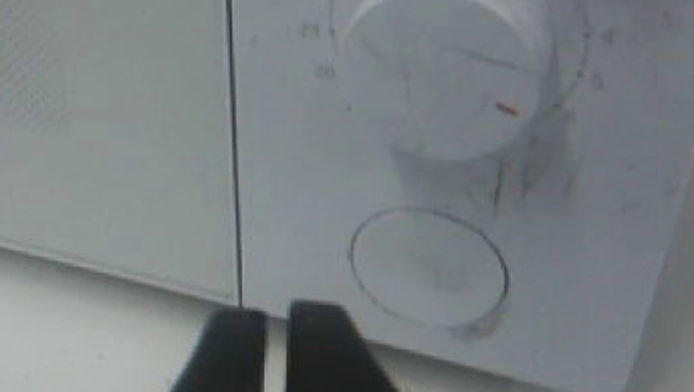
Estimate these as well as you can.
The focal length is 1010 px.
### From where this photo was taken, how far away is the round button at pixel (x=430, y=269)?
22.8 centimetres

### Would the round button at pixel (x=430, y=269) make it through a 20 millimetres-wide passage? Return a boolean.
false

